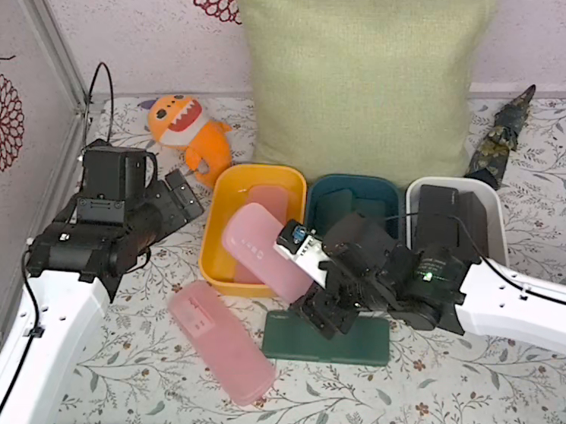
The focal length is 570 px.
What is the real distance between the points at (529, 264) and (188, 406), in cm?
60.9
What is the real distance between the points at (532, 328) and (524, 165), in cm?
66.1
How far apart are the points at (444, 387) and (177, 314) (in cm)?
43.4
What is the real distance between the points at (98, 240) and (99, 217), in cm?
5.8
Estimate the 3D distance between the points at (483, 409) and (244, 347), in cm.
37.1
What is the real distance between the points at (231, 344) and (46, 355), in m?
0.460
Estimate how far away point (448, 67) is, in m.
0.898
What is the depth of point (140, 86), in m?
1.254
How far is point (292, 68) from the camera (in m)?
0.921
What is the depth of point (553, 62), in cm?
123.3
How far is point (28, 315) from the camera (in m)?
0.475
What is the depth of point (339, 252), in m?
0.603
